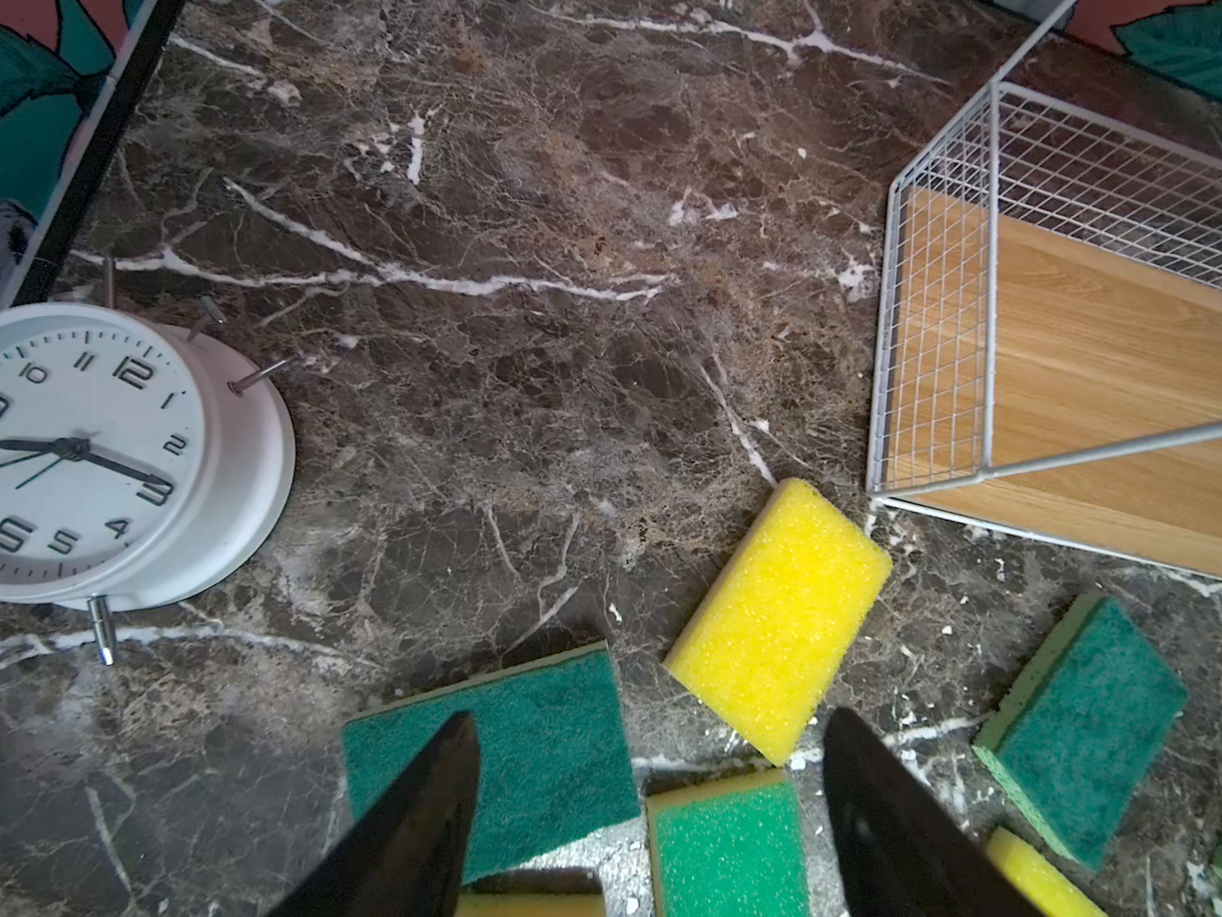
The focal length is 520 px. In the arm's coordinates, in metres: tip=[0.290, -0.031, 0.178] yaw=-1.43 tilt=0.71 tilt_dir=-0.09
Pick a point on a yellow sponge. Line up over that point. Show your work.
Yellow sponge: at (766, 638)
Spot straight below the gripper: (574, 633)
Offset right in the image ≈ 0.092 m
Offset up in the image ≈ -0.003 m
Image right, in the arm's axes = (cos(yaw), sin(yaw)) = (cos(-1.43), sin(-1.43)) = (0.140, -0.990)
Image up, in the arm's axes = (-sin(yaw), cos(yaw)) = (0.990, 0.140)
Move = offset right · image right + offset up · image up = 0.092 · (0.140, -0.990) + (-0.003) · (0.990, 0.140) = (0.010, -0.091) m
New position = tip + move = (0.290, -0.031) + (0.010, -0.091) = (0.300, -0.122) m
Length of the move = √(0.010² + (-0.091)²) = 0.092 m
Lined up before the move (within 0.02 m)? 0.092 ≥ 0.02, so no
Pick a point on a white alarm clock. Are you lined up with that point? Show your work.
White alarm clock: at (109, 472)
Spot straight below the gripper: (574, 633)
Offset right in the image ≈ -0.179 m
Offset up in the image ≈ 0.063 m
Image right, in the arm's axes = (cos(yaw), sin(yaw)) = (cos(-1.43), sin(-1.43)) = (0.140, -0.990)
Image up, in the arm's axes = (-sin(yaw), cos(yaw)) = (0.990, 0.140)
Move = offset right · image right + offset up · image up = -0.179 · (0.140, -0.990) + 0.063 · (0.990, 0.140) = (0.037, 0.186) m
New position = tip + move = (0.290, -0.031) + (0.037, 0.186) = (0.327, 0.155) m
Length of the move = √(0.037² + 0.186²) = 0.190 m
Lined up (within 0.02 m)? 0.190 ≥ 0.02, so no
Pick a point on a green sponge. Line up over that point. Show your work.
Green sponge: at (557, 788)
Spot straight below the gripper: (574, 633)
Offset right in the image ≈ -0.007 m
Offset up in the image ≈ -0.059 m
Image right, in the arm's axes = (cos(yaw), sin(yaw)) = (cos(-1.43), sin(-1.43)) = (0.140, -0.990)
Image up, in the arm's axes = (-sin(yaw), cos(yaw)) = (0.990, 0.140)
Move = offset right · image right + offset up · image up = -0.007 · (0.140, -0.990) + (-0.059) · (0.990, 0.140) = (-0.059, -0.001) m
New position = tip + move = (0.290, -0.031) + (-0.059, -0.001) = (0.231, -0.032) m
Length of the move = √((-0.059)² + (-0.001)²) = 0.059 m
Lined up before the move (within 0.02 m)? 0.059 ≥ 0.02, so no
